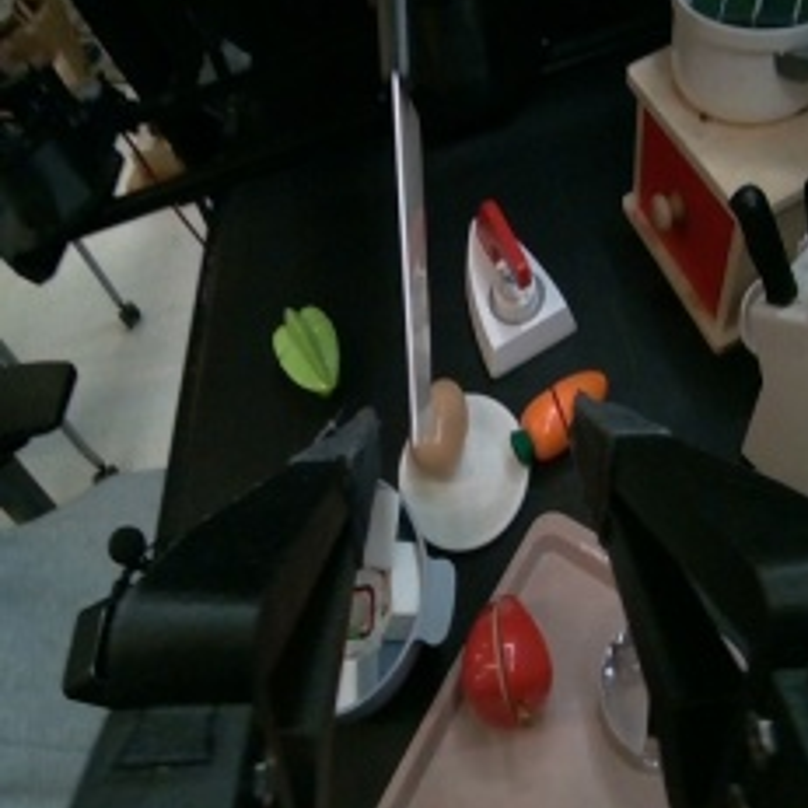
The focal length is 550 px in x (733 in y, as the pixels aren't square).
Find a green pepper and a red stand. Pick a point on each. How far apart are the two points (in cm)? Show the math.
Green pepper: at (309, 351), depth ≈ 47.1 cm
Red stand: at (697, 183), depth ≈ 38.8 cm
Difference across the image ≈ 30.9 cm
Depth difference = 47.1 − 38.8 = 8.3 cm
Distance = √(difference across the image² + depth difference²) = √(30.9² + 8.3²) = 32.0 cm
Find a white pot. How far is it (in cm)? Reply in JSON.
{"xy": [771, 5], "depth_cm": 36.5}
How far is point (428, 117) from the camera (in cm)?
63.2
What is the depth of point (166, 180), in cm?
65.4
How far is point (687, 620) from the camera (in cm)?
10.9
